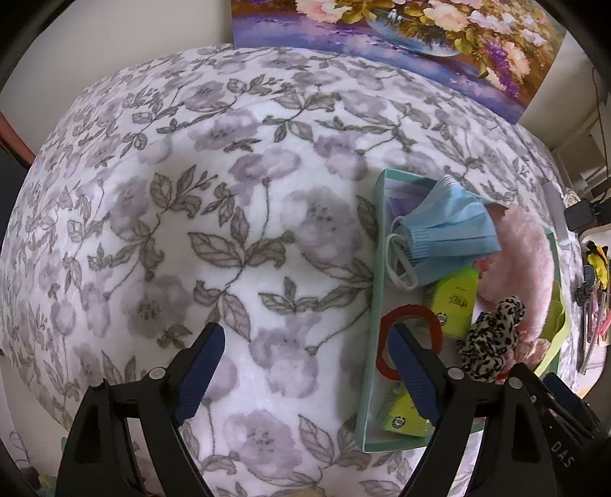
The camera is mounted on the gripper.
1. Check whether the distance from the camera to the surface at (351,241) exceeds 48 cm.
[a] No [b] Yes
a
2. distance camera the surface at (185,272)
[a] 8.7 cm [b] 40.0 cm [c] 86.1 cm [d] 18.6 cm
d
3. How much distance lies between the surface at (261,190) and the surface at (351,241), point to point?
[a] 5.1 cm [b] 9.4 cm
b
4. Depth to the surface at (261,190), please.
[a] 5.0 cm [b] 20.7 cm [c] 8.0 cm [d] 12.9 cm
b
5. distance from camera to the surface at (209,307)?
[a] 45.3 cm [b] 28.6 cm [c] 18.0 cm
c
